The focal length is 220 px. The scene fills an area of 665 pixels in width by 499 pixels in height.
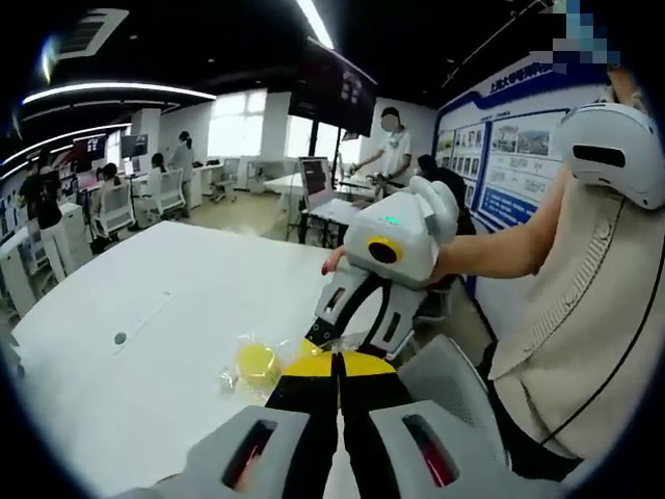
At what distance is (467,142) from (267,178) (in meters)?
4.148

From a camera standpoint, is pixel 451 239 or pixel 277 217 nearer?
pixel 451 239

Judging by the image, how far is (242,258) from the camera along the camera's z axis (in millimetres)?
738

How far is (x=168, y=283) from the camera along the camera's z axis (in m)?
0.531

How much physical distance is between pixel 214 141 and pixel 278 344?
230.07 inches

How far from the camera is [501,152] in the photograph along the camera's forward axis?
62.06 inches

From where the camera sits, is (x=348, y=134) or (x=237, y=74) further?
(x=237, y=74)

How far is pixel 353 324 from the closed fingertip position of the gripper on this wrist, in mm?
416

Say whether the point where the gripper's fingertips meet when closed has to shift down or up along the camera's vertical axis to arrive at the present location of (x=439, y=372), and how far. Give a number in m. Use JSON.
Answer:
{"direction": "down", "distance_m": 0.146}

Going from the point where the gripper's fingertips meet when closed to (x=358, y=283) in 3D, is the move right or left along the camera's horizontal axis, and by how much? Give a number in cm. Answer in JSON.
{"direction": "right", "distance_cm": 2.2}

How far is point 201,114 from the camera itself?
165.69 inches

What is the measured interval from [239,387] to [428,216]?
40.3 cm

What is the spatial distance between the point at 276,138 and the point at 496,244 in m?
5.173

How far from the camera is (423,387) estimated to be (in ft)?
0.975

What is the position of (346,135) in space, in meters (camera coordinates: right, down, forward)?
(0.091, -1.020, 1.782)

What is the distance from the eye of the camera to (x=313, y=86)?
2.220ft

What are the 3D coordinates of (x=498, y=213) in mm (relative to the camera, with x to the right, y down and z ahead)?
(1548, -347, 1671)

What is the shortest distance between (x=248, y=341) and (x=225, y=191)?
4573 mm

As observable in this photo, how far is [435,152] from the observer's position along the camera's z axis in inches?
147.01

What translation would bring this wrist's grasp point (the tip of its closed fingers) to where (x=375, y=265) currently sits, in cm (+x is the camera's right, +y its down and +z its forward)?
(3.4, -3.8, 5.1)

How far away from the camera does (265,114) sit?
168.01 inches

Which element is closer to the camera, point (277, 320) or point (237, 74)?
point (277, 320)

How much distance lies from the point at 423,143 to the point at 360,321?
452.5cm

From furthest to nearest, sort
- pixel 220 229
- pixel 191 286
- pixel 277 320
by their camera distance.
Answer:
1. pixel 220 229
2. pixel 191 286
3. pixel 277 320

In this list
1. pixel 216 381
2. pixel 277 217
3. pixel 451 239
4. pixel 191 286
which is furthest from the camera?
pixel 277 217

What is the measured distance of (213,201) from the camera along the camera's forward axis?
414.1cm

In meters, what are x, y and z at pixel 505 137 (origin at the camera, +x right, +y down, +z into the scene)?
(1.662, -1.102, 1.470)
